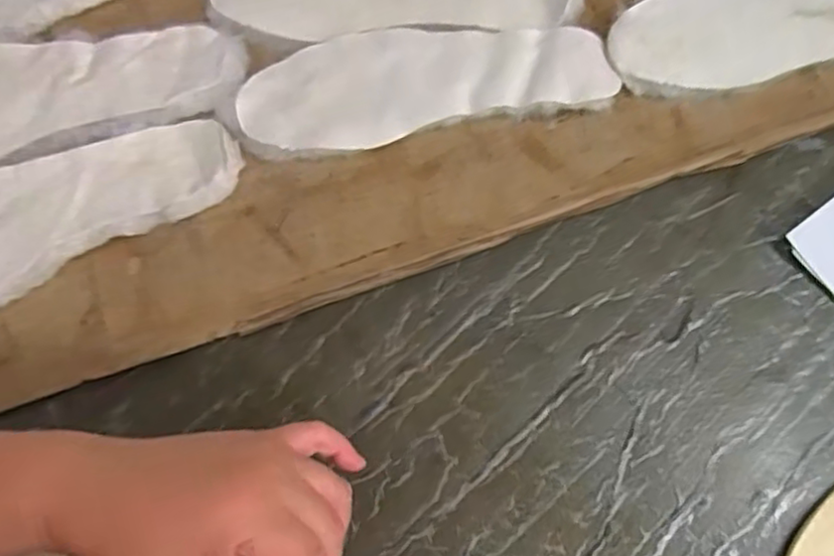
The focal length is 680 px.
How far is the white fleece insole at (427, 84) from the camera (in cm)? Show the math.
Edge pixels: (235, 118), (603, 48)
Actual span ≈ 26.8 cm
Span in the image = √((603 − 235)² + (118 − 48)²) = 375 px
Distance from the camera = focal length × actual span / span in the image = 680 × 26.8 / 375 = 48.6 cm
